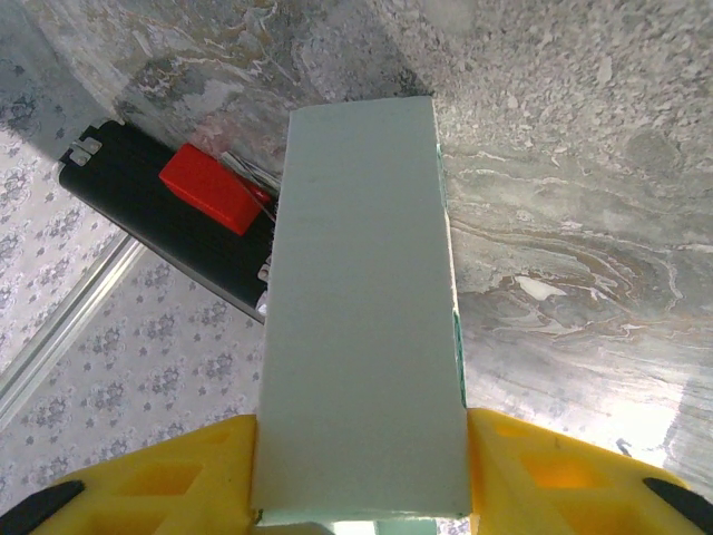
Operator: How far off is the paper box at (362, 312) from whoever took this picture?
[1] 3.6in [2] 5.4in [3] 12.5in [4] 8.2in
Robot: 1
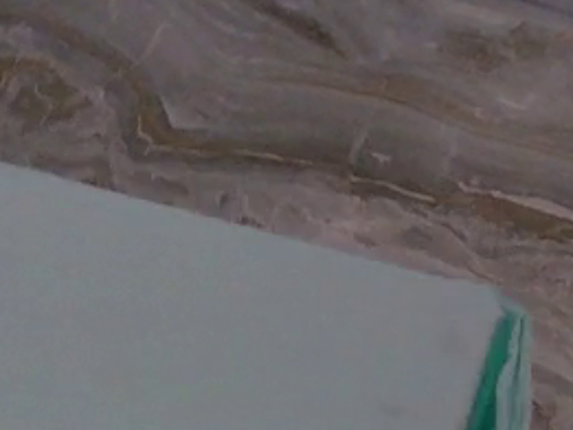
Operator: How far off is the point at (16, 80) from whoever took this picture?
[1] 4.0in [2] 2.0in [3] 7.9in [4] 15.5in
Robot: 4
